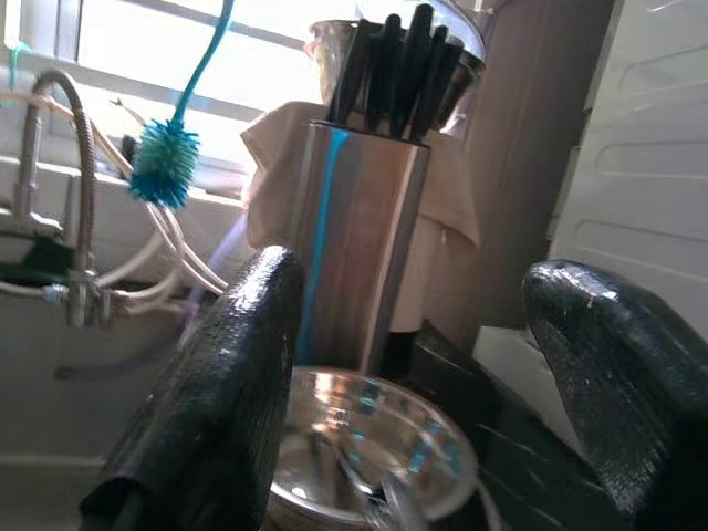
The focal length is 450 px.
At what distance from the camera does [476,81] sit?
0.476 meters

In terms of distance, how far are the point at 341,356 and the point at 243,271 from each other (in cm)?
32.5

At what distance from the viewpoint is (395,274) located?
0.392 m

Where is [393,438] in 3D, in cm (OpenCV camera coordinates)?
(2.6, 12.2, 29.1)

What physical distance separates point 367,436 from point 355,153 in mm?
222

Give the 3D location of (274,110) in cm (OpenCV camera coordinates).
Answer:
(-8.7, -16.1, 48.7)

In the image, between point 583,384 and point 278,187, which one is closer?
point 583,384

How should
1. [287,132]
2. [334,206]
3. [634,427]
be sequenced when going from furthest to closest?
[287,132], [334,206], [634,427]

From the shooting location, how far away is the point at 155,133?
43.8cm

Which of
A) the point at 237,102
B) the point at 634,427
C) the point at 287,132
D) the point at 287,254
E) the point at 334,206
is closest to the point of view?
the point at 634,427

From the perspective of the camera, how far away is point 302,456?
28.4cm

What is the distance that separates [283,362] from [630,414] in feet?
0.175

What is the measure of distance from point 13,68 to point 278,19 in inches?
13.13

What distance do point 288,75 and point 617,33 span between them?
0.433 metres

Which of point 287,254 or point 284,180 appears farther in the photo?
point 284,180

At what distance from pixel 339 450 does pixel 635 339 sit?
0.260 m

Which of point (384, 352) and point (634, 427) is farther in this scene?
point (384, 352)

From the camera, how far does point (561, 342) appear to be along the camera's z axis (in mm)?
81

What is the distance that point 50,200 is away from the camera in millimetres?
527

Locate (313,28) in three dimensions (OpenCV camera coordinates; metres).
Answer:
(-0.042, -0.239, 0.463)

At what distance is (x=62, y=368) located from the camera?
1.746 ft

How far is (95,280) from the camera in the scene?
0.426 meters

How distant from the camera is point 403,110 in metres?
0.394
